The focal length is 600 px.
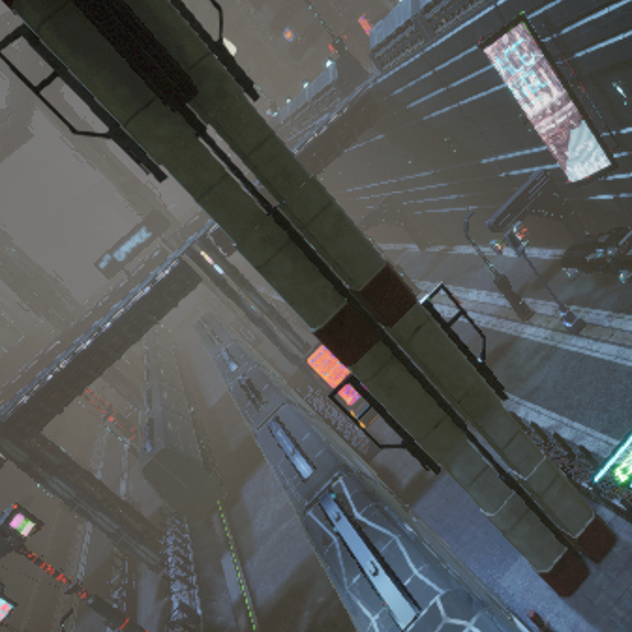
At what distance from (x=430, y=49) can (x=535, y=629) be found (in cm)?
2260

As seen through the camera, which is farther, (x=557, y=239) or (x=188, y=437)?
(x=188, y=437)

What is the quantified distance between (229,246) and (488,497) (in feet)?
72.4

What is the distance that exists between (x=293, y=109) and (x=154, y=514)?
31580mm

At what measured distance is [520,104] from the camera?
24191mm

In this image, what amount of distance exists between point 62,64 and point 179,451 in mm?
29530

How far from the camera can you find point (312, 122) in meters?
45.6

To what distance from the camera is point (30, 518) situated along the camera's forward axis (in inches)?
1038

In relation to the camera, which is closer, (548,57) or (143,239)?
(548,57)

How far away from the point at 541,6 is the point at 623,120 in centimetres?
488

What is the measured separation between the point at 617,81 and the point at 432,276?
68.1 feet

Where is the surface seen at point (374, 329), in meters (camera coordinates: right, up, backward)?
(1.36, -0.30, -13.50)

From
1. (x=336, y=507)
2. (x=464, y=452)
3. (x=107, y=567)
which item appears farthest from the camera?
(x=107, y=567)

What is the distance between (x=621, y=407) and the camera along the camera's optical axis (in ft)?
62.6

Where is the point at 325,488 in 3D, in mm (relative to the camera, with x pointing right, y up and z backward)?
(364, -5396, -18792)

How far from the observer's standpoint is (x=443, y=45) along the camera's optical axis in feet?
82.2

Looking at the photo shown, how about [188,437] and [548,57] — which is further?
[188,437]

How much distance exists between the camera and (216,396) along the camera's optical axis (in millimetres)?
57213

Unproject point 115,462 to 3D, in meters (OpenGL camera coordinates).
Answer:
(-19.20, -14.22, -60.11)

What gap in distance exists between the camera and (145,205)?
227ft

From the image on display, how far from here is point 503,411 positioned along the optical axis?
14210 millimetres

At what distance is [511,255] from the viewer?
109 ft

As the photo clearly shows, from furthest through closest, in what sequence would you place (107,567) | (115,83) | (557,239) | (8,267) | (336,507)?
(8,267) > (107,567) > (557,239) > (336,507) > (115,83)
